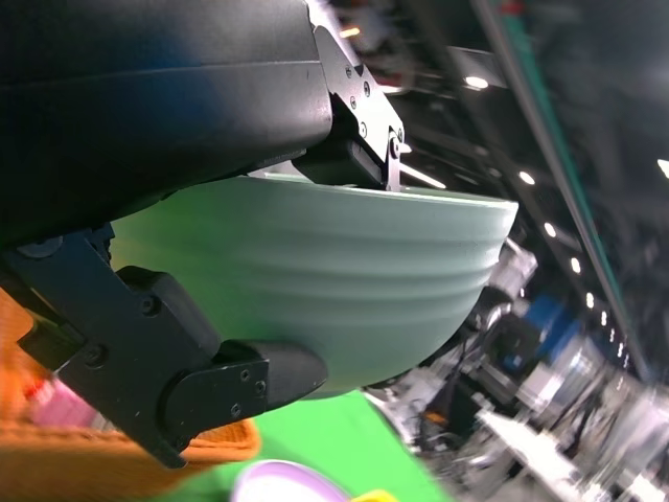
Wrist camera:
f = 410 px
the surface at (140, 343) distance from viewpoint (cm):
6.6
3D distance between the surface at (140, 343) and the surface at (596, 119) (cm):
468.2
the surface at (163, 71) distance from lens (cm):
4.9
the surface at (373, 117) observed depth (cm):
10.6
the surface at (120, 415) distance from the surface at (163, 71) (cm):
5.4
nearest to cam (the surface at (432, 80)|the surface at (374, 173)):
surface at (374, 173)
